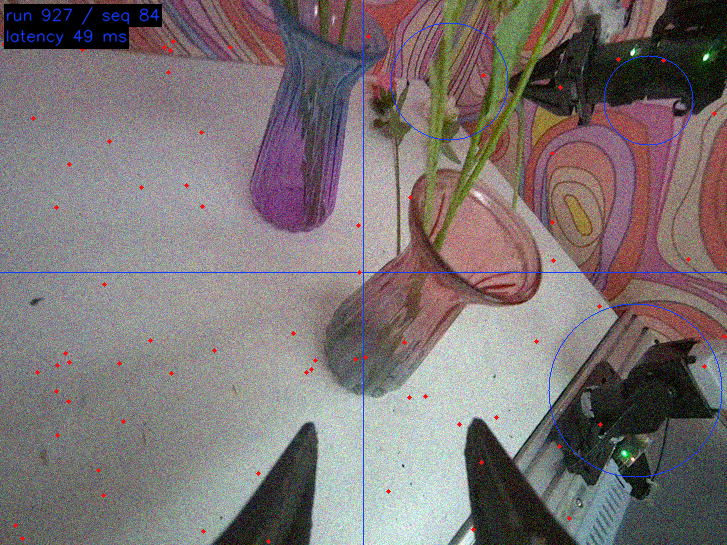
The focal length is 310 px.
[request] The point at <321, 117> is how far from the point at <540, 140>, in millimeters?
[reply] 592 millimetres
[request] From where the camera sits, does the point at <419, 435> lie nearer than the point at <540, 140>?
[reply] yep
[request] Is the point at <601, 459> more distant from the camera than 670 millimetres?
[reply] nope
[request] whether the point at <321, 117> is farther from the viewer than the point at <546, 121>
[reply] nope
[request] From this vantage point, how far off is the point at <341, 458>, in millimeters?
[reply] 294 millimetres
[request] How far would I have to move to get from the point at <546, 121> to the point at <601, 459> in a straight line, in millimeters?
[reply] 610 millimetres
